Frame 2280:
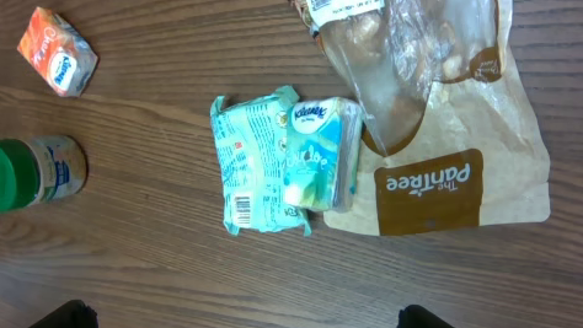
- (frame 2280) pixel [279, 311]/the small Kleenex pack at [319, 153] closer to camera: the small Kleenex pack at [319, 153]
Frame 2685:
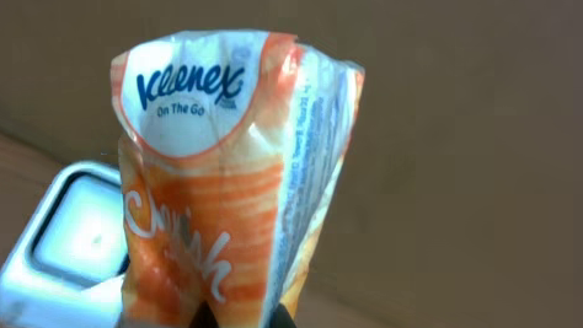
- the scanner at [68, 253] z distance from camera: 28.2 cm
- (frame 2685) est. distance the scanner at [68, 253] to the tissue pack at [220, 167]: 26.6 cm
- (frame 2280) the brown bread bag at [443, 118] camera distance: 27.1 cm
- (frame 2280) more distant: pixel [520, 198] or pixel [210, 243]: pixel [210, 243]
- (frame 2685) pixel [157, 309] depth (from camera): 9.2 cm
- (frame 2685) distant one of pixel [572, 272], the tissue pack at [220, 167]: pixel [572, 272]
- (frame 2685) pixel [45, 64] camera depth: 32.4 cm
